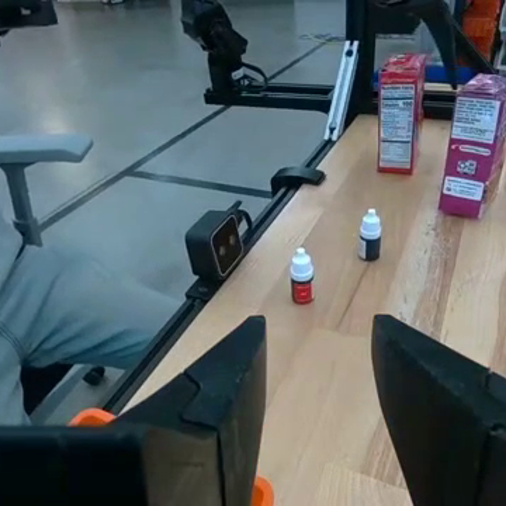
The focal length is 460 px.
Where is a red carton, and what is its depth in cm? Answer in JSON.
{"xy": [401, 114], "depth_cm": 50.0}
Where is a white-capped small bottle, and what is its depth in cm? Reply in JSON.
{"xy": [370, 232], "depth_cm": 39.7}
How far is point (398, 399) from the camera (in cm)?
8.7
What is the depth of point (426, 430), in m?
0.076
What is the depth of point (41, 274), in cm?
77.9
